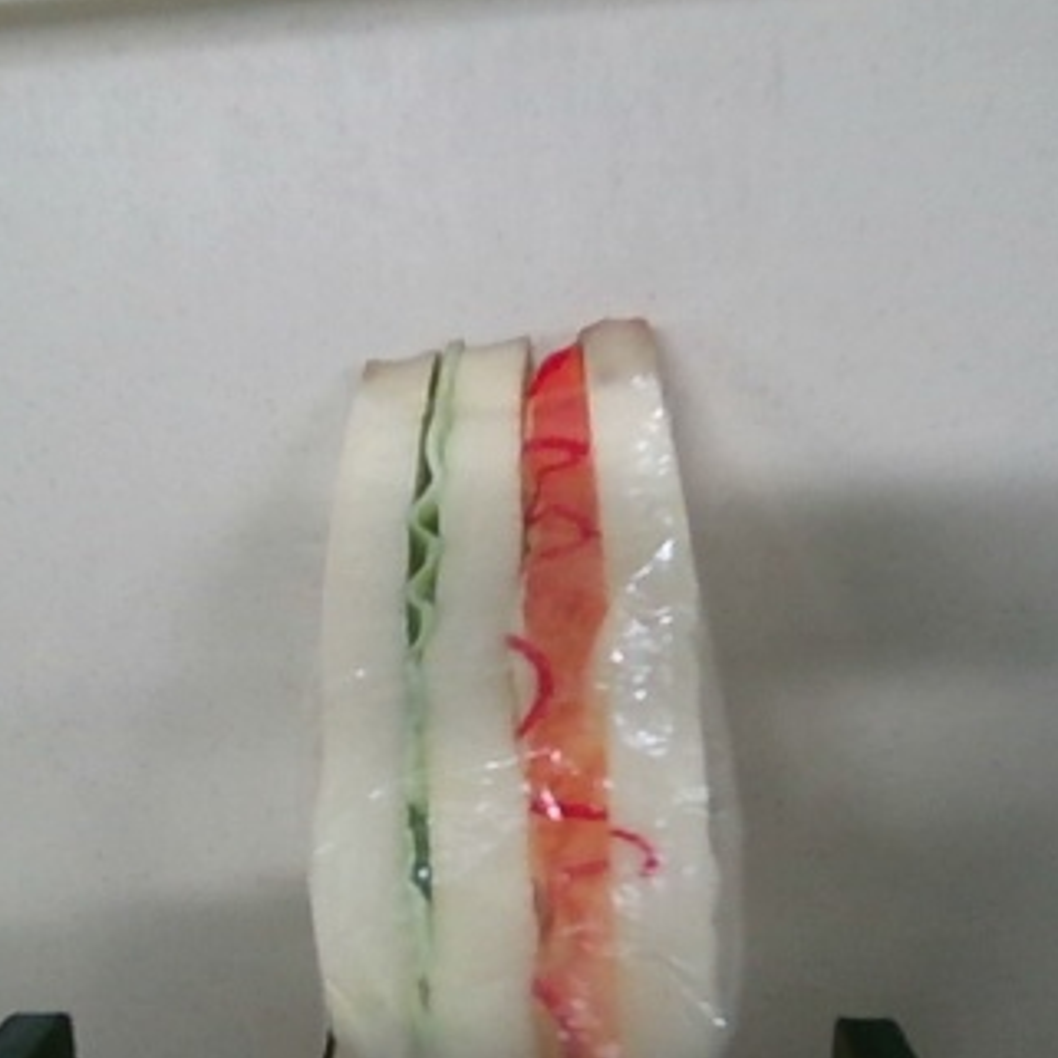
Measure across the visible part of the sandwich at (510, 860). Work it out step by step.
Physical size ≈ 4.5 cm
Endpoints: (311, 860), (726, 860)
Apparent size = 726 - 311 = 415 px
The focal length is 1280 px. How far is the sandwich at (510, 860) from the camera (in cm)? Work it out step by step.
Depth = focal length × physical size / apparent size = 1280 × 4.5 / 415 = 13.9 cm
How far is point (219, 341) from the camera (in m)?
0.202
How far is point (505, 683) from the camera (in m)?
0.143
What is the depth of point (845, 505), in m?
0.204
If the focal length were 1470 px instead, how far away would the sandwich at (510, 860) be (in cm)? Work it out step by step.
Depth = focal length × physical size / apparent size = 1470 × 4.5 / 415 = 15.9 cm
